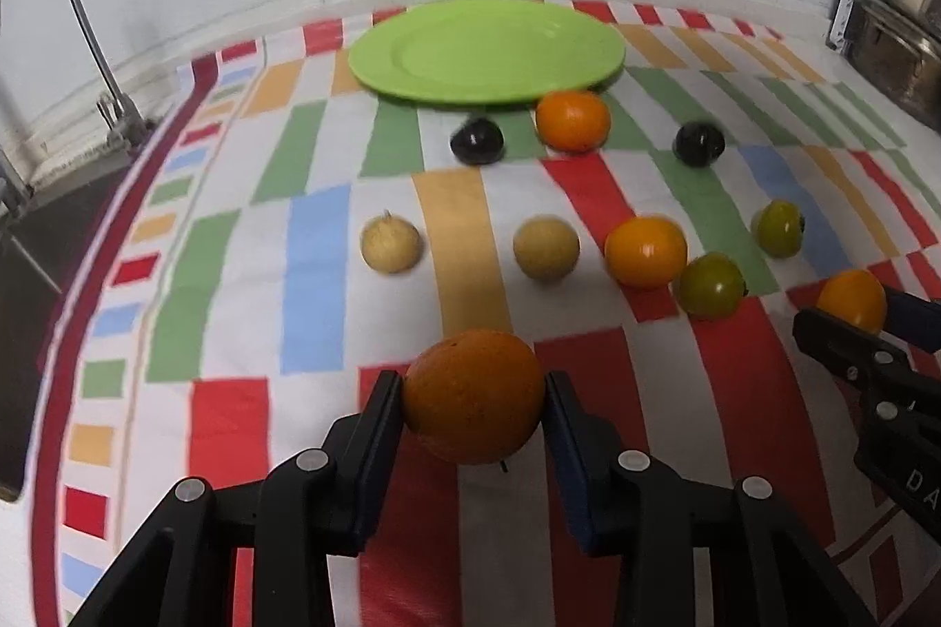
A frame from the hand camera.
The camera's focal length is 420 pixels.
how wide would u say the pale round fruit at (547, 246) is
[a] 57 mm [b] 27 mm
b
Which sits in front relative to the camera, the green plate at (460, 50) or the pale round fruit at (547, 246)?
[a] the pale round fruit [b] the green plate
a
